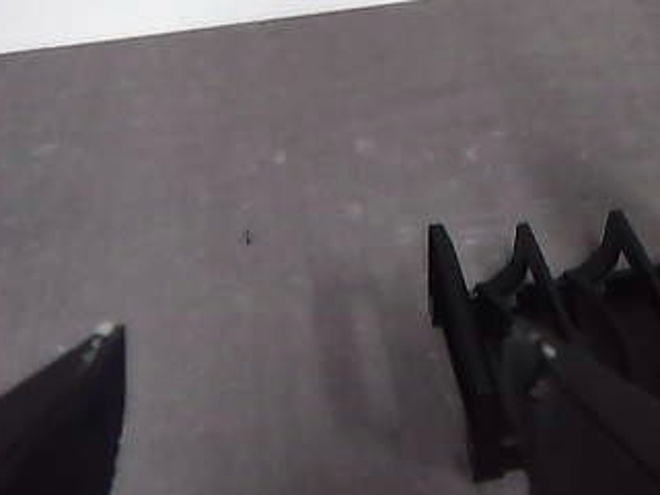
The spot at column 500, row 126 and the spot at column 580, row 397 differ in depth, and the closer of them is the spot at column 580, row 397.
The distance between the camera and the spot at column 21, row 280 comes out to 64.2 cm.
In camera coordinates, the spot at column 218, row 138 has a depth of 73.3 cm.
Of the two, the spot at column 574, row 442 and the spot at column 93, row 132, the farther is the spot at column 93, row 132.
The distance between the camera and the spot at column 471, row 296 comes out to 58.6 cm.
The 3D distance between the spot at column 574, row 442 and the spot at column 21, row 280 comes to 58.4 cm.
